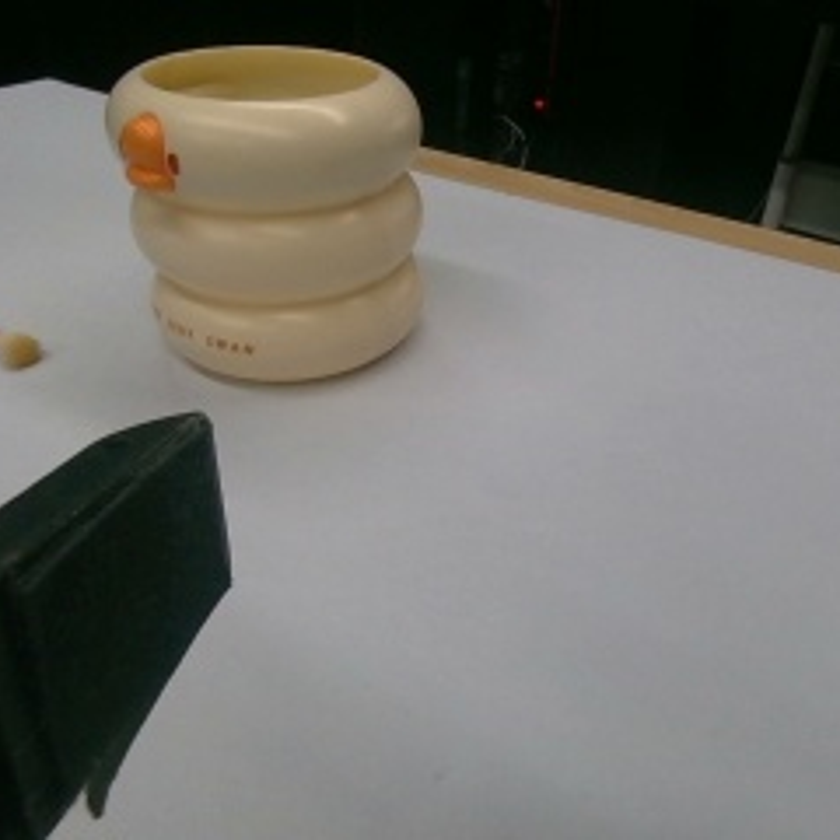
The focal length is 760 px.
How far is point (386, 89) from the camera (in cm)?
24.8
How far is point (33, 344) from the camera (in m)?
0.279
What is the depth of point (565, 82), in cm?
194.9
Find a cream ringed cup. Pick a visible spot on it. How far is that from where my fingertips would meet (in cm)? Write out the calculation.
Where the fingertips would meet: at (593, 463), depth ≈ 11.2 cm
Cream ringed cup: at (267, 208), depth ≈ 23.4 cm
Ahead = object depth − fingertip depth = 23.4 − 11.2 = 12.2 cm
Right of the fingertips ≈ -9.1 cm
Down from the fingertips ≈ -7.2 cm
Distance = √(ahead² + right² + down²) = √(12.2² + (-9.1)² + (-7.2)²) = 16.8 cm
